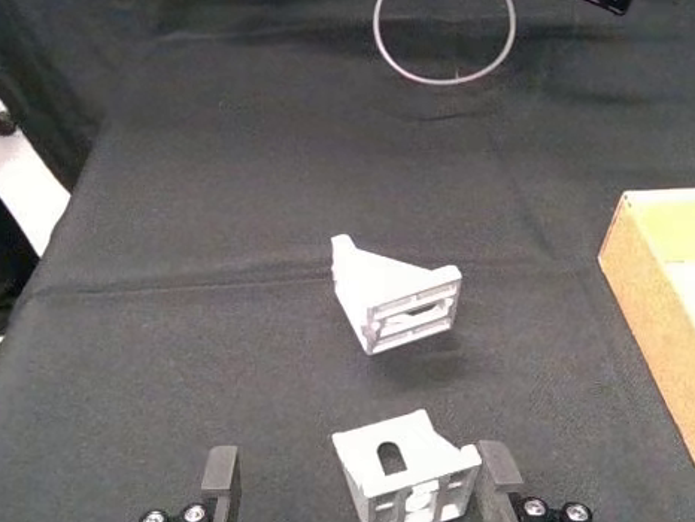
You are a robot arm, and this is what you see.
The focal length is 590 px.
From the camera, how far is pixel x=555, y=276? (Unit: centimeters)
28.0
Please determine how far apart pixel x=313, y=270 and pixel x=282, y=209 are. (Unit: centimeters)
4.8
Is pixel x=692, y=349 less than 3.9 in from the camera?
no
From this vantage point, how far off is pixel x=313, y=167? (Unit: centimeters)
33.9
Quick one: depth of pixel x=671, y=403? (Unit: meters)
0.226
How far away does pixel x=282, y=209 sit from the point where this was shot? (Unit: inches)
12.3
